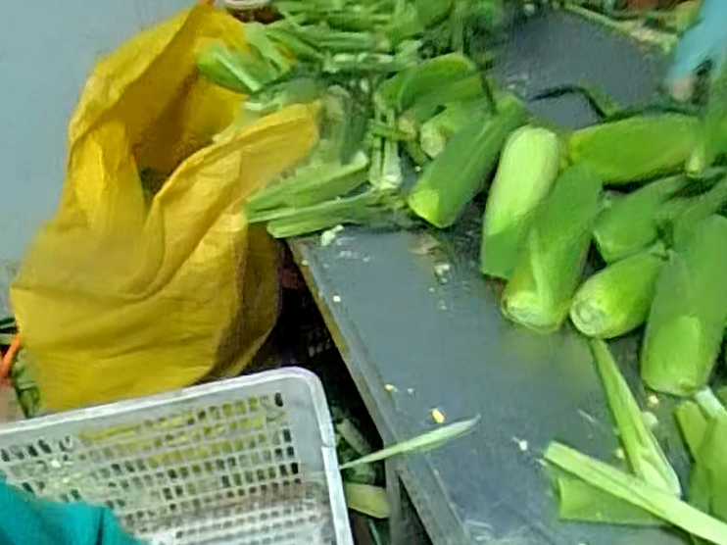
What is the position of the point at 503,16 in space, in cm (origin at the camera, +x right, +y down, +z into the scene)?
(27.7, -50.8, 137.6)

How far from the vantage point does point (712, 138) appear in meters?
0.81

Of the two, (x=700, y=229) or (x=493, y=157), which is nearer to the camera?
(x=700, y=229)

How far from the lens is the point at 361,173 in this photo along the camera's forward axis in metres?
1.02

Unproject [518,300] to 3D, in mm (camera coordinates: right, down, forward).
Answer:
(174, 31, 779)

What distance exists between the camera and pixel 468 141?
2.890ft

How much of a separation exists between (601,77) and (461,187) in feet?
1.73

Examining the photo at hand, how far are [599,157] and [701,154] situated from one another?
0.370 feet

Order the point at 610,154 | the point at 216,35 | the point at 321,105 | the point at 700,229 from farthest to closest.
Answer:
the point at 216,35 > the point at 321,105 > the point at 610,154 > the point at 700,229

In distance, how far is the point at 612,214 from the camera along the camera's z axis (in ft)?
2.75

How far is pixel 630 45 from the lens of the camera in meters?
1.27

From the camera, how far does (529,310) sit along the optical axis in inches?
30.92

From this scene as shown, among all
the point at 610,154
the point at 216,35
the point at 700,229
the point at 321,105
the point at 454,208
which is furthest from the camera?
the point at 216,35

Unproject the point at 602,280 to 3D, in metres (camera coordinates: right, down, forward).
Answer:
(0.266, 0.009, 0.775)

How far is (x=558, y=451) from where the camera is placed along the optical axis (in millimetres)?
654

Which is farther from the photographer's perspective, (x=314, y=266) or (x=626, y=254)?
(x=314, y=266)

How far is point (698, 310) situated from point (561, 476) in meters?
0.24

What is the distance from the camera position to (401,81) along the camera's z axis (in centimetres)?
115.6

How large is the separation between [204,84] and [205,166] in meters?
0.22

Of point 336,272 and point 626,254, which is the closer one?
point 626,254

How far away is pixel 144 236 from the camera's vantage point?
114.6 centimetres

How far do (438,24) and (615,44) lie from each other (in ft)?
1.09

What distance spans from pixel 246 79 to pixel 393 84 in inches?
12.12
